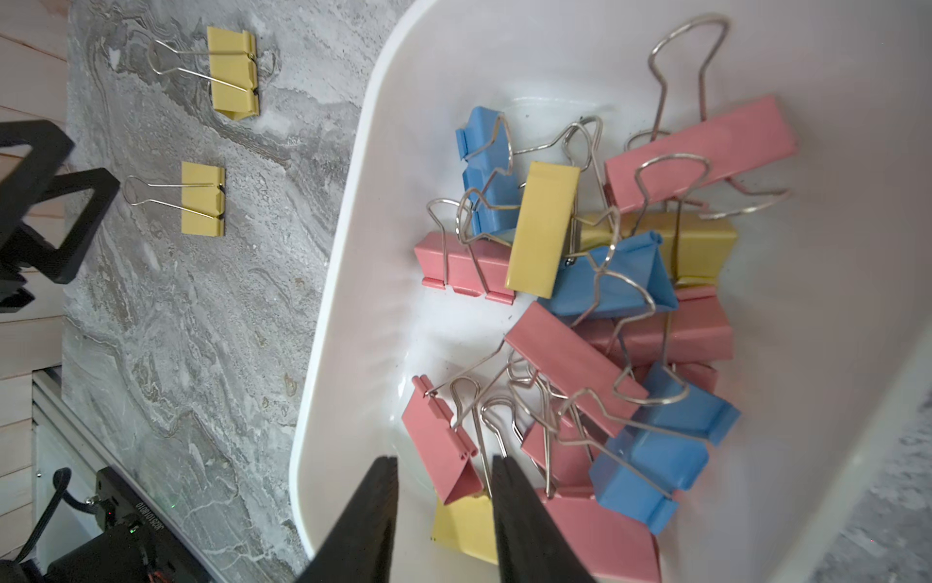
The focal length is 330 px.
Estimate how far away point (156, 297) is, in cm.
31.1
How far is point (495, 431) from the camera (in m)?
0.173
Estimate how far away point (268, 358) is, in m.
0.252
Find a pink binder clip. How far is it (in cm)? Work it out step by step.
Position in the image: (433, 438)
Opposite edges: (416, 450), (463, 428)
Apparent size = √((463 - 416)² + (450 - 428)²) = 52 px
Physical size ≈ 2.4 cm
Depth = focal length · physical size / apparent size = 330 · 2.4 / 52 = 15.2 cm
